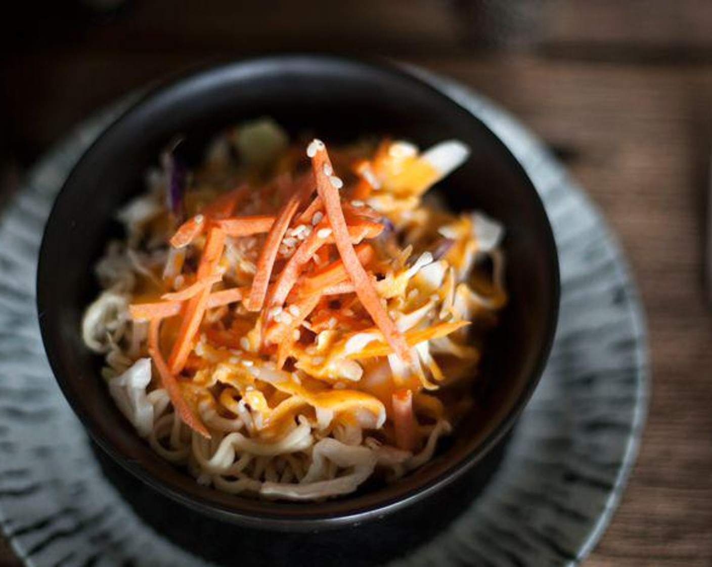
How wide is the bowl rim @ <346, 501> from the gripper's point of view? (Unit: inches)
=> Around 5.1 inches
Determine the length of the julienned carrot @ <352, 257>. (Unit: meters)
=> Around 0.062 meters
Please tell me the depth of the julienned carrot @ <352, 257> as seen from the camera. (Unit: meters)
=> Around 0.352 meters
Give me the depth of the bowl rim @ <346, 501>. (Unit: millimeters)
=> Around 345 millimeters
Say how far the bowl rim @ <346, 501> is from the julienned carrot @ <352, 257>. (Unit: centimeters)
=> Around 6.1 centimeters
